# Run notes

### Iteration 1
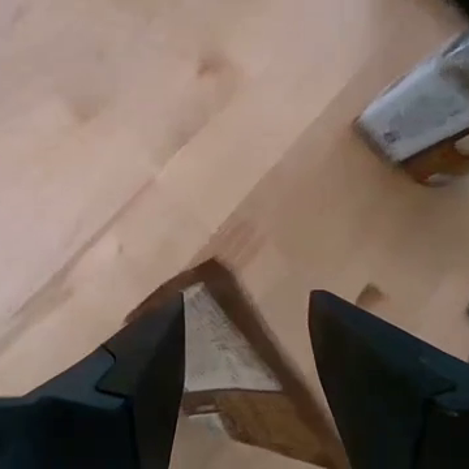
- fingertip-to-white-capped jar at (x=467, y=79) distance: 7.5 inches.

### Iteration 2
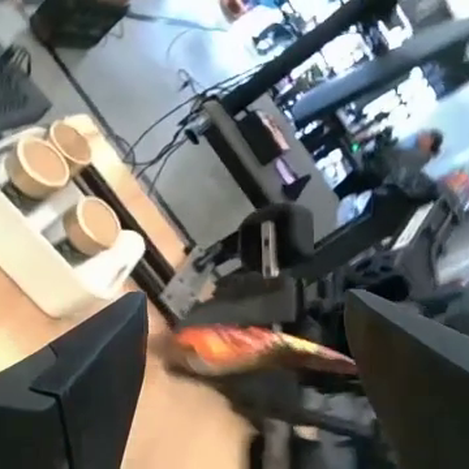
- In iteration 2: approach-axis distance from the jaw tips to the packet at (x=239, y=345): 2.9 inches.

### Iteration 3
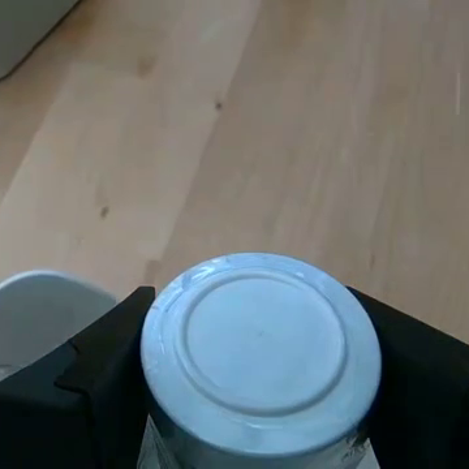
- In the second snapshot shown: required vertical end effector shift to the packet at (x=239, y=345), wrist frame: Down 2.4 inches.
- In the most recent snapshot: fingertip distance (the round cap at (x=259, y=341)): 1.4 inches.
